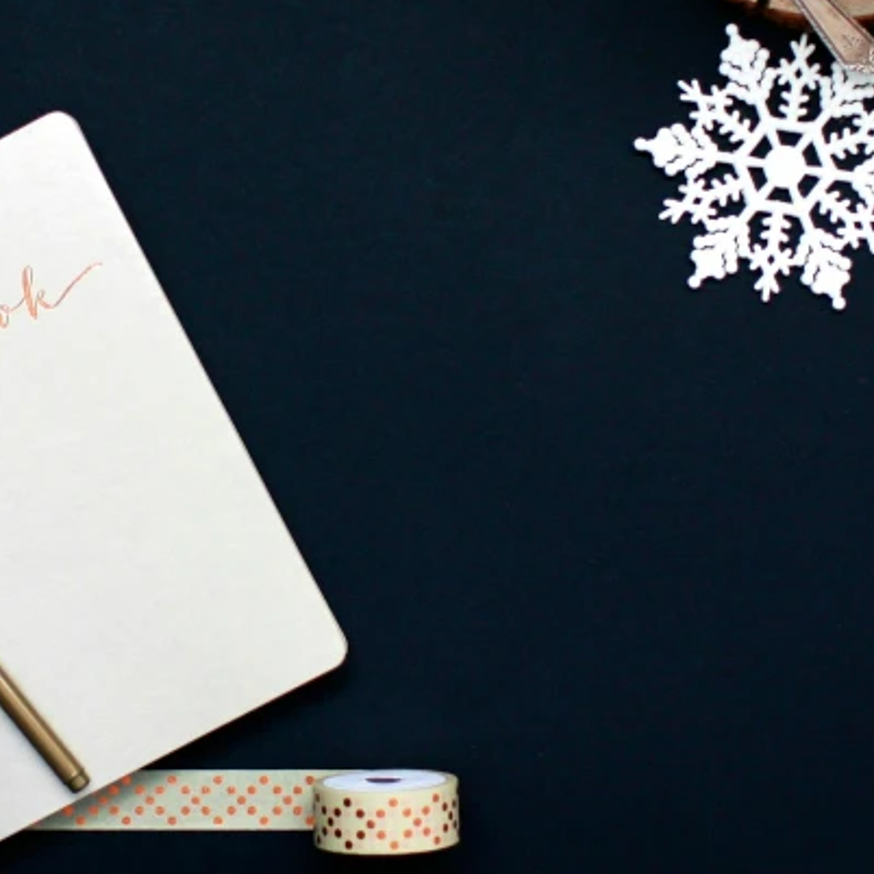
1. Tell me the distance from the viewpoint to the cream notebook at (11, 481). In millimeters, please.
around 813 mm
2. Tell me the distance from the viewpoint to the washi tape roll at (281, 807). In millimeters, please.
around 807 mm
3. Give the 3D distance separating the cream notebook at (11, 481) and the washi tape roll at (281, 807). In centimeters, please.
around 14.2 cm
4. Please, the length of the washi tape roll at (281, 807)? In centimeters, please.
around 13.8 cm
